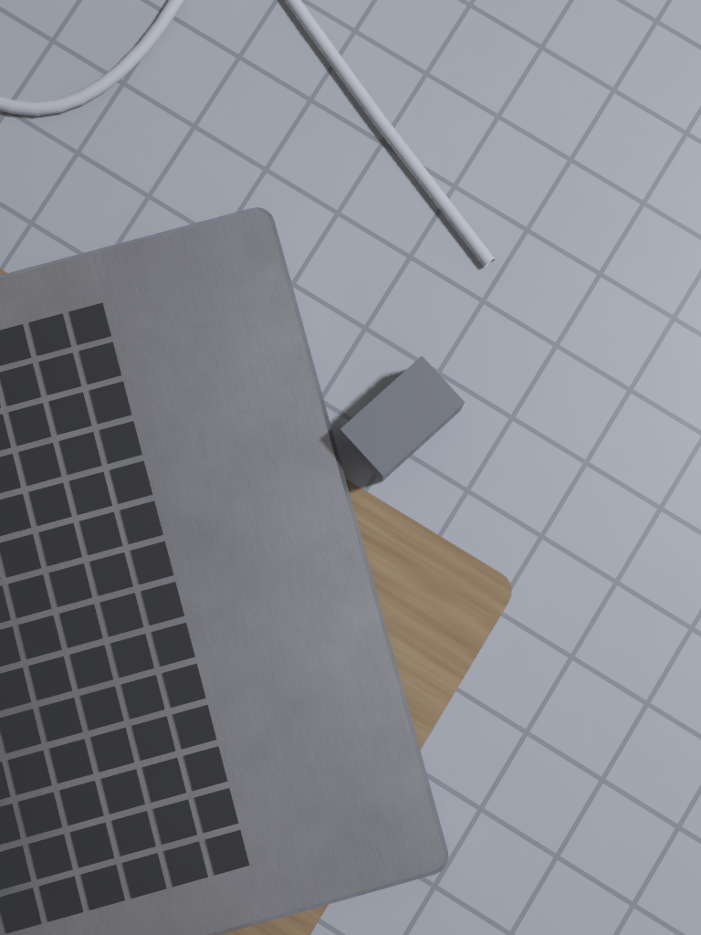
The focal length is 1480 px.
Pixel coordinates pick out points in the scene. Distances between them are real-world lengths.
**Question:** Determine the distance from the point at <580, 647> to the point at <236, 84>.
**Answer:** 31.1cm

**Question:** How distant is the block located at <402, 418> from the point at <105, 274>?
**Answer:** 15.4cm

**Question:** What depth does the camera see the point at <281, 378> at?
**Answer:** 67.9cm

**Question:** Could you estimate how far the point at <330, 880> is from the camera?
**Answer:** 65.5cm

